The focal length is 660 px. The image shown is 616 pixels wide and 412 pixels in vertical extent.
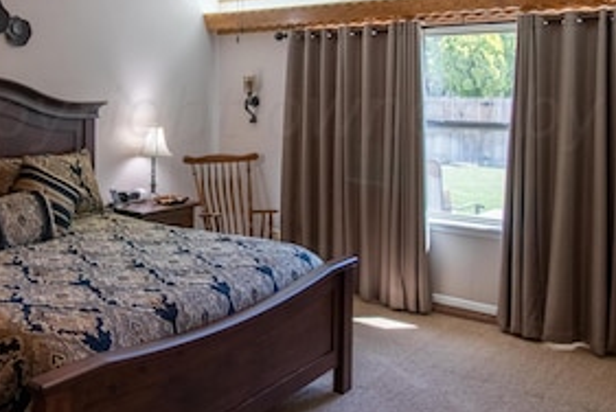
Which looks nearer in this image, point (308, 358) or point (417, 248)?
point (308, 358)

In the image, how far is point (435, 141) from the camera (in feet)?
16.8

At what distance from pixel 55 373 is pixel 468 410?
221 centimetres

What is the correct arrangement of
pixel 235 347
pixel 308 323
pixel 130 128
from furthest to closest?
pixel 130 128 → pixel 308 323 → pixel 235 347

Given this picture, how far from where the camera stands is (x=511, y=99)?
459 cm

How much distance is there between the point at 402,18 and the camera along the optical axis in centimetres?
485

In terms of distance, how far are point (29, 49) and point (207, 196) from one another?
1.99 metres

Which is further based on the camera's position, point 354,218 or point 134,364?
point 354,218

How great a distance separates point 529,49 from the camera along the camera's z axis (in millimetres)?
4434

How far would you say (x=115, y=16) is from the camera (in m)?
4.79

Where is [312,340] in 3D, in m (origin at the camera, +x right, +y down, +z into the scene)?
(0.00, 0.64, 3.40)

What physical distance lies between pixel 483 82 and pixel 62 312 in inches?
139

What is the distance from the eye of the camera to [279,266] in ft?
10.9

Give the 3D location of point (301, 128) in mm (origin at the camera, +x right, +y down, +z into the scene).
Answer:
(-72, -634, 5320)

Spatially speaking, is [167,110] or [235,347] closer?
[235,347]

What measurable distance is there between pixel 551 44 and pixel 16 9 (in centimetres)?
348

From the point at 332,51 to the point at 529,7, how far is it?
4.70 feet

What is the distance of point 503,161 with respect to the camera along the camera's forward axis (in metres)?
4.93

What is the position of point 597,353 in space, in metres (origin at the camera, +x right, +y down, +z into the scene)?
(1.66, 0.84, 4.40)

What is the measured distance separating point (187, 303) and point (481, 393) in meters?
1.81

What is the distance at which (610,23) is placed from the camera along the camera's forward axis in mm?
4203

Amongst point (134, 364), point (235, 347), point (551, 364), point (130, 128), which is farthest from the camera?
point (130, 128)

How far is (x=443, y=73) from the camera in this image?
198 inches
